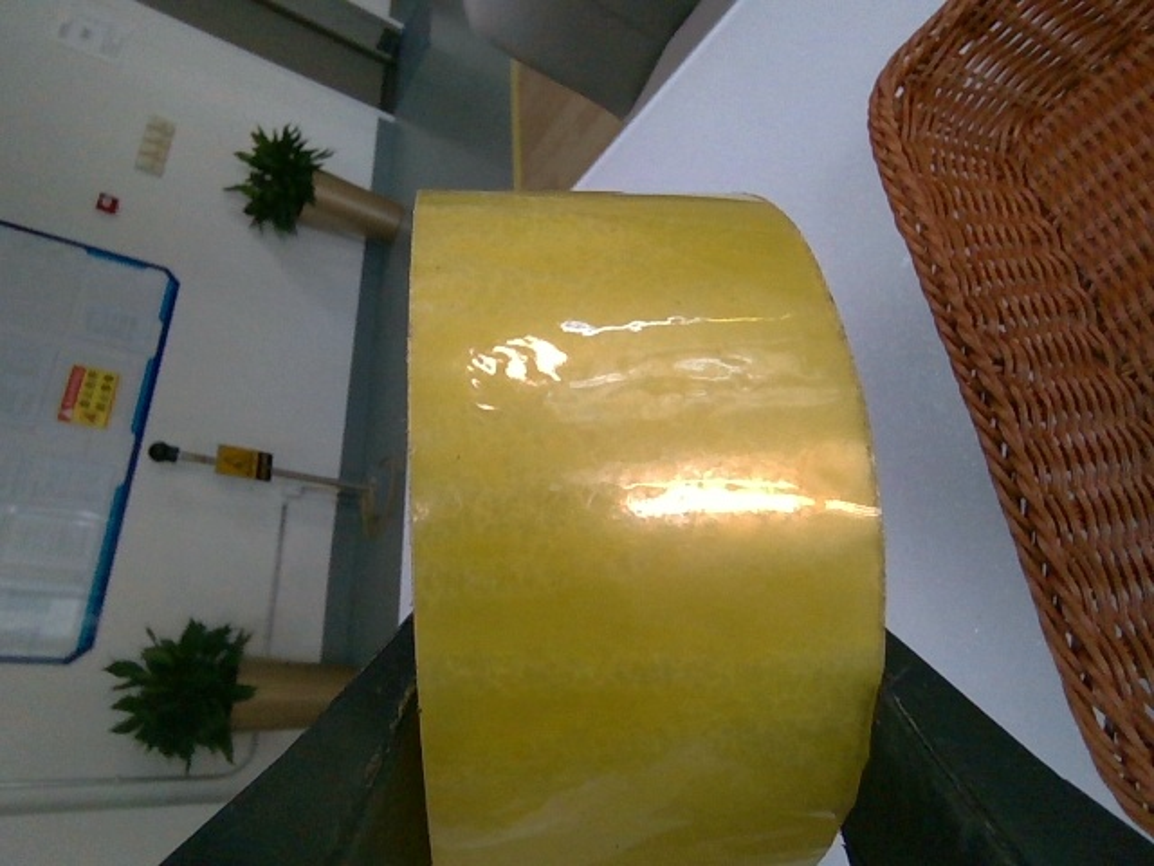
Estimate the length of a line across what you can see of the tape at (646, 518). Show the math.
Physical size ~ 4.8 cm
Edge pixels: (413, 529), (880, 529)
Size in the image = 880 - 413 = 467 px
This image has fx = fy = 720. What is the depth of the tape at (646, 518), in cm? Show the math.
Depth = focal length * physical size / size in the image = 720 * 4.8 / 467 = 7.4 cm
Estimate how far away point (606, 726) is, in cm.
7.2
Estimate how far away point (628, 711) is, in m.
0.072
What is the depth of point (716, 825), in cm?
7.9
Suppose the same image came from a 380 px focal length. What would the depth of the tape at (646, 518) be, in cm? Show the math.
Depth = focal length * physical size / size in the image = 380 * 4.8 / 467 = 3.9 cm
